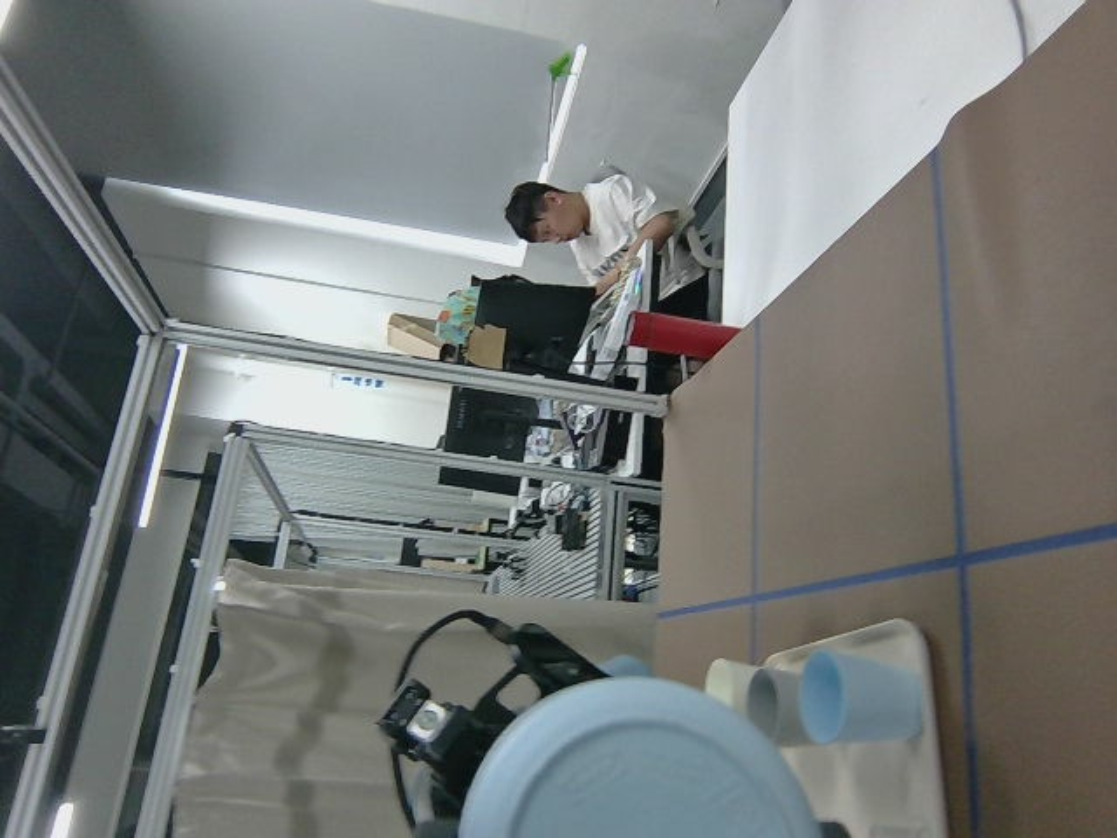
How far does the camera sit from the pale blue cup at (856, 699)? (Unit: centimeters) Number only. 59.0
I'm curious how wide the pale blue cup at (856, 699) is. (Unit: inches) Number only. 2.4
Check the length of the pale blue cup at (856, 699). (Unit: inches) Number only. 3.5
